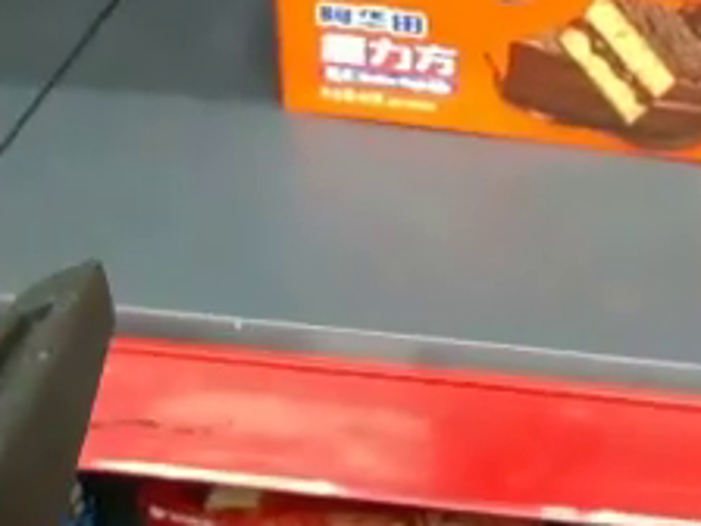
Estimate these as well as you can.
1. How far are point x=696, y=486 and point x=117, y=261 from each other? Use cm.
Roughly 18.0 cm.
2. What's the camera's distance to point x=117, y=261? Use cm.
Roughly 31.6 cm.
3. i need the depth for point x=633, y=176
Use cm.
Roughly 34.7 cm.
